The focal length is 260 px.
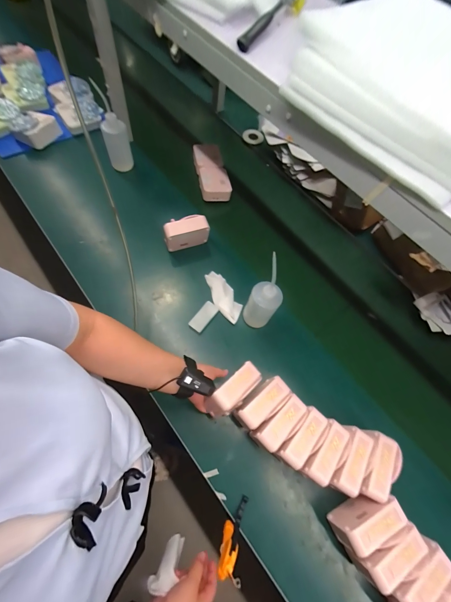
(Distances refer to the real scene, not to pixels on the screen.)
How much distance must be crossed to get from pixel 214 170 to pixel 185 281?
42.4cm

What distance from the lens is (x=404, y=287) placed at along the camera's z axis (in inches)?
32.62

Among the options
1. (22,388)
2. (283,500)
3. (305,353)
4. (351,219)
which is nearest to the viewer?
(22,388)

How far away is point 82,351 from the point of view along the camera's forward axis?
0.39 m

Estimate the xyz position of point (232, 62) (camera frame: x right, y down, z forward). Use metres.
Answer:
(0.011, -0.378, 0.406)

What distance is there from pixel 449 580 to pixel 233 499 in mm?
401

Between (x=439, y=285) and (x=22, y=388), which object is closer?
(x=22, y=388)

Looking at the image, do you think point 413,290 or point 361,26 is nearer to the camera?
point 361,26

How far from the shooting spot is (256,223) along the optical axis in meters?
0.81

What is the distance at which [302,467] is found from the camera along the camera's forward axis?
520 millimetres

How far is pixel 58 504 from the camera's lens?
204 mm

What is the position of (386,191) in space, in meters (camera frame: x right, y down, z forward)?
(0.237, -0.162, 0.378)

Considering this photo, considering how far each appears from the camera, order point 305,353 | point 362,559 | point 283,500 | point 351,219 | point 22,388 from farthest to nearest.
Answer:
point 351,219 > point 305,353 > point 283,500 > point 362,559 > point 22,388

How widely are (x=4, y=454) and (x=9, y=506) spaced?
3.5cm

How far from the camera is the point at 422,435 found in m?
0.58

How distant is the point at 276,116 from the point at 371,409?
26.58 inches

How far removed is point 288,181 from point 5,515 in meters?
1.05

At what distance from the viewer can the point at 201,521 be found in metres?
1.01

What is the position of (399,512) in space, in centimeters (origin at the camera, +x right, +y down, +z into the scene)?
(33.5, 40.7, 49.4)

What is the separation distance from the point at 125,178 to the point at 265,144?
542 millimetres

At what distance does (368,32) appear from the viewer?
467 millimetres

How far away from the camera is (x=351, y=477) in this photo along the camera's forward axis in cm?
51.3

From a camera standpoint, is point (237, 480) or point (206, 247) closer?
point (237, 480)
